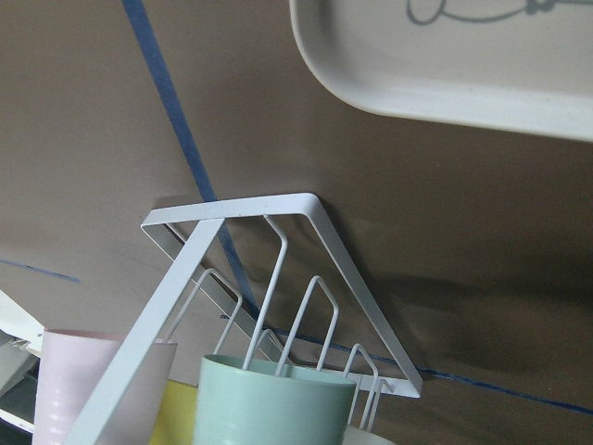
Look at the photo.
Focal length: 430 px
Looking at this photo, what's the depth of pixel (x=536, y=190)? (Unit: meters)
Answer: Pixel (x=536, y=190) sits about 0.181 meters away.
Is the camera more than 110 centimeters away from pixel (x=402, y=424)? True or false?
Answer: False
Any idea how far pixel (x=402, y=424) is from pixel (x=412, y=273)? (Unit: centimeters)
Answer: Just about 28.4 centimeters.
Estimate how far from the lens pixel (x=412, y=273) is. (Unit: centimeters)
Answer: The camera is 25.3 centimeters from pixel (x=412, y=273).
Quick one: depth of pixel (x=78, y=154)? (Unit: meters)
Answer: Looks like 0.271 meters.
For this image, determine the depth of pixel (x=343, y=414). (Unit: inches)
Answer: It's about 7.6 inches away.
